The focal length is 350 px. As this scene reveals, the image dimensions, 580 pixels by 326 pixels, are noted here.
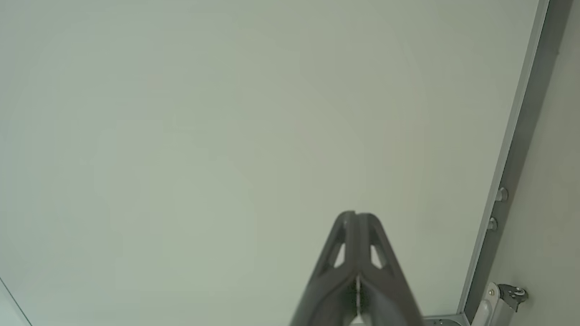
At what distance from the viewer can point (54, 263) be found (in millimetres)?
855

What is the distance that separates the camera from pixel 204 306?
906 mm

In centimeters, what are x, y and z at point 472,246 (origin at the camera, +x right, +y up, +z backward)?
(45.9, -20.9, -81.6)

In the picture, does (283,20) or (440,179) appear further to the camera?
(440,179)

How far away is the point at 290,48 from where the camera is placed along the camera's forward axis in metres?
0.643

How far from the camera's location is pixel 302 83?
667mm

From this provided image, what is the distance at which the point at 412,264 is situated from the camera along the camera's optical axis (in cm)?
84.5

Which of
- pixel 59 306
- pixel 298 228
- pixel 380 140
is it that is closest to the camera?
pixel 380 140

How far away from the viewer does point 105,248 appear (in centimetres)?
83.3

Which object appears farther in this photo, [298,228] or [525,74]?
[298,228]

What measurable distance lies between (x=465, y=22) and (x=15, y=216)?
96.3 cm

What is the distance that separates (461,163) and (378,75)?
0.883ft

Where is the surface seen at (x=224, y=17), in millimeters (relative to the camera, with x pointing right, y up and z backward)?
(-105, 240, -628)

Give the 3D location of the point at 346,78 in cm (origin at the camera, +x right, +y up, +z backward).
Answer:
(10.7, 15.5, -65.9)

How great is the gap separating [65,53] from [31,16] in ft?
0.220

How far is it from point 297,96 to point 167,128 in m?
0.249

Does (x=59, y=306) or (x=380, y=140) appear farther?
(x=59, y=306)

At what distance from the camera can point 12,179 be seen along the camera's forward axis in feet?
2.483

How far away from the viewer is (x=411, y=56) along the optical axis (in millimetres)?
633

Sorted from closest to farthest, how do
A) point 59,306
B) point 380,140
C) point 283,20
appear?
point 283,20
point 380,140
point 59,306

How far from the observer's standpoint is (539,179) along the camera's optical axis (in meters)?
0.677

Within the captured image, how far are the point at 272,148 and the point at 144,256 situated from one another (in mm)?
400

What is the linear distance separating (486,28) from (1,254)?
110.5cm
